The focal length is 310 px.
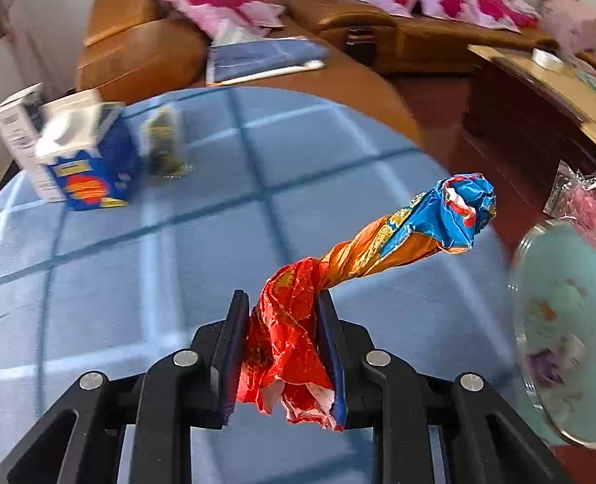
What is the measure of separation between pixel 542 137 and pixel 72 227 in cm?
141.8

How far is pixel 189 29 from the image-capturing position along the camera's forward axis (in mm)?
959

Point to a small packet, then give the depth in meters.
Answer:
[165, 141], 0.302 meters

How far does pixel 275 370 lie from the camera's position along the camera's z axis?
0.278 feet

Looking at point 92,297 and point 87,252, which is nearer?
point 92,297

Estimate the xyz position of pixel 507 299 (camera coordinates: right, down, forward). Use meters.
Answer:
(0.149, 0.043, 0.186)

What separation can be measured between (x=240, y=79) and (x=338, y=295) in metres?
0.869

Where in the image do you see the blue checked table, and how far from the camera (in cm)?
[126, 285], 21.4 cm

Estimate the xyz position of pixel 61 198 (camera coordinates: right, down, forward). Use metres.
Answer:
(-0.254, -0.043, 0.267)

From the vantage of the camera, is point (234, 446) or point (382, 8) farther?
point (382, 8)

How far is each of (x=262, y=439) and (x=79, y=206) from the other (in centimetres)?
27.1

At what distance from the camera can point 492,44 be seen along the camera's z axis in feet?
5.002

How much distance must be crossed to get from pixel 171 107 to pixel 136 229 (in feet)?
0.558

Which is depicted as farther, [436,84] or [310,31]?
[436,84]

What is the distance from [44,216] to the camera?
0.857 ft

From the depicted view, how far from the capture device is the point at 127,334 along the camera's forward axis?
18.9 cm

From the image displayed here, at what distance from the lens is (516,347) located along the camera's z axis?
0.165 meters

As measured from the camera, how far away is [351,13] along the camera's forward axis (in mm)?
1325

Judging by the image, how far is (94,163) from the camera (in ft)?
0.733
